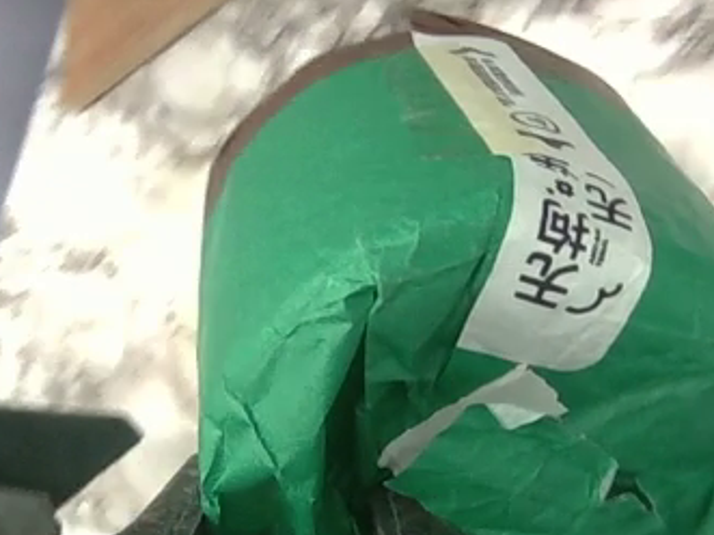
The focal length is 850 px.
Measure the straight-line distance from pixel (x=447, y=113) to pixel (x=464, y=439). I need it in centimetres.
5.1

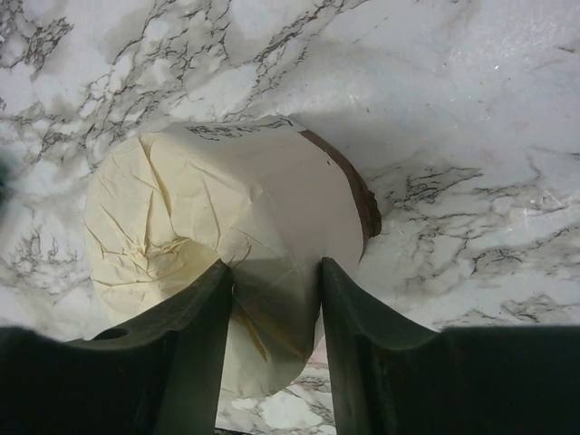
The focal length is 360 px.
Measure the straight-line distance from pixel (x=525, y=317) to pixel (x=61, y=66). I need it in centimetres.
38.0

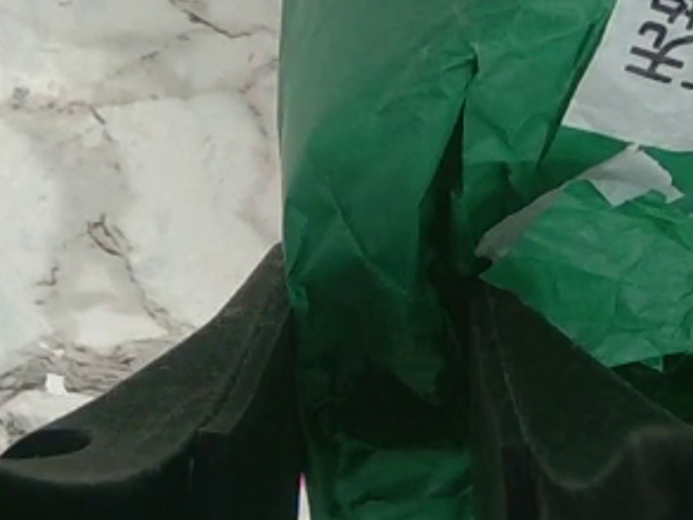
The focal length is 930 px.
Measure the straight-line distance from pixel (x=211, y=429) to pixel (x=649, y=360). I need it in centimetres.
7.8

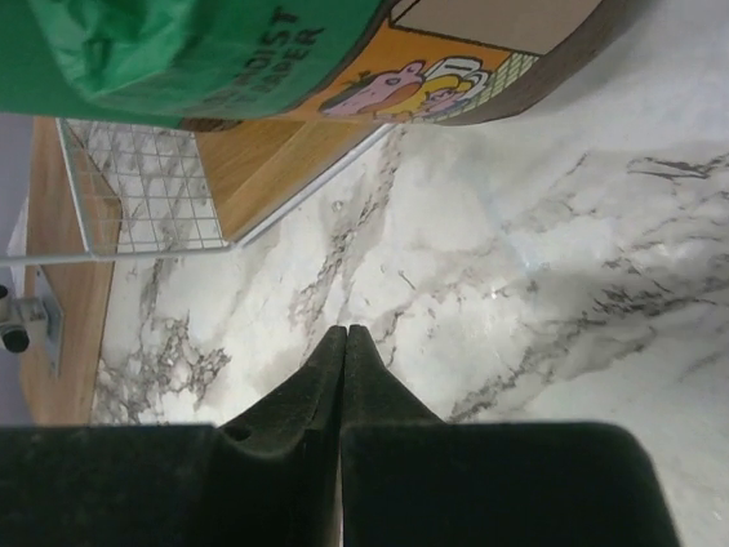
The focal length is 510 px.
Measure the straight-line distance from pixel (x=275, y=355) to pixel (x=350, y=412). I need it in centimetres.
20.9

